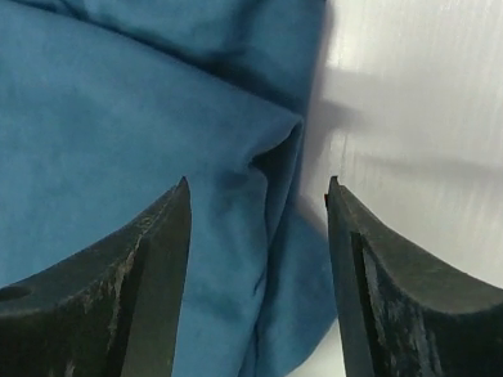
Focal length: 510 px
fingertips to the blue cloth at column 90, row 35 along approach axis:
7.0 cm.
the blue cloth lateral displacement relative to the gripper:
6.5 cm to the left.
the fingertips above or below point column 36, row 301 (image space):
Above.
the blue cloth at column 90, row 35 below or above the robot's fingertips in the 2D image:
Above.
